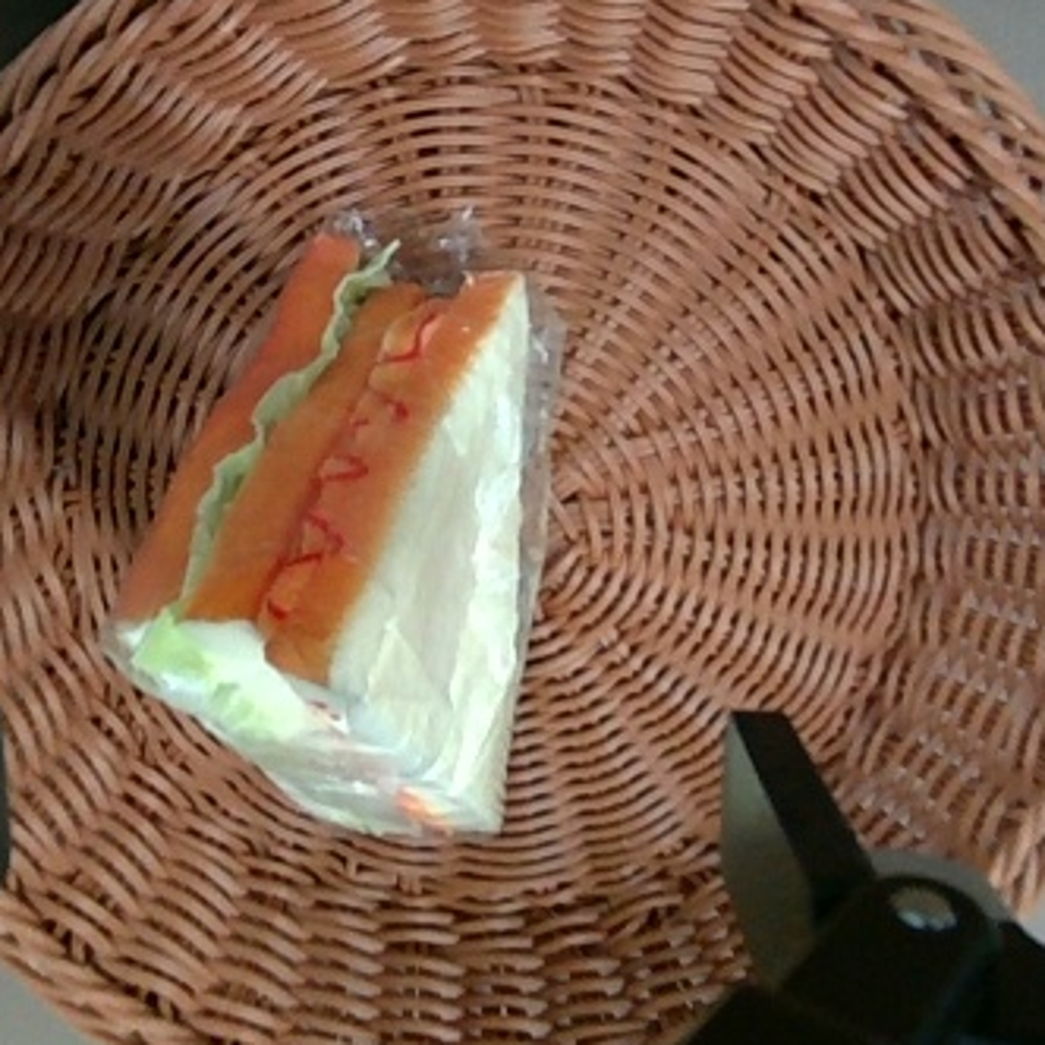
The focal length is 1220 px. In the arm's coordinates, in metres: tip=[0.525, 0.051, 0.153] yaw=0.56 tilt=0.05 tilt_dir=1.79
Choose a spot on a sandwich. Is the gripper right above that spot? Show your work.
Sandwich: pixel (366, 533)
Going straight down, the gripper lands at: (383, 656)
Offset right in the image ≈ -0.003 m
Offset up in the image ≈ 0.016 m
Image right, in the arm's axes = (cos(yaw), sin(yaw)) = (cos(0.56), sin(0.56)) = (0.847, 0.531)
Image up, in the arm's axes = (-sin(yaw), cos(yaw)) = (-0.531, 0.847)
Move = offset right × image right + offset up × image up = -0.003 × (0.847, 0.531) + 0.016 × (-0.531, 0.847) = (-0.011, 0.012) m
New position = tip + move = (0.525, 0.051) + (-0.011, 0.012) = (0.514, 0.063) m
Length of the move = √((-0.011)² + 0.012²) = 0.016 m
Lined up (within 0.02 m)? 0.016 < 0.02, so yes
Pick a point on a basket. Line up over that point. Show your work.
Basket: pixel (835, 363)
Going straight down, the gripper lands at: (383, 656)
Offset right in the image ≈ 0.106 m
Offset up in the image ≈ 0.030 m
Image right, in the arm's axes = (cos(yaw), sin(yaw)) = (cos(0.56), sin(0.56)) = (0.847, 0.531)
Image up, in the arm's axes = (-sin(yaw), cos(yaw)) = (-0.531, 0.847)
Move = offset right × image right + offset up × image up = 0.106 × (0.847, 0.531) + 0.030 × (-0.531, 0.847) = (0.074, 0.082) m
New position = tip + move = (0.525, 0.051) + (0.074, 0.082) = (0.599, 0.133) m
Length of the move = √(0.074² + 0.082²) = 0.110 m
Lined up already (within 0.02 m)? 0.110 ≥ 0.02, so no
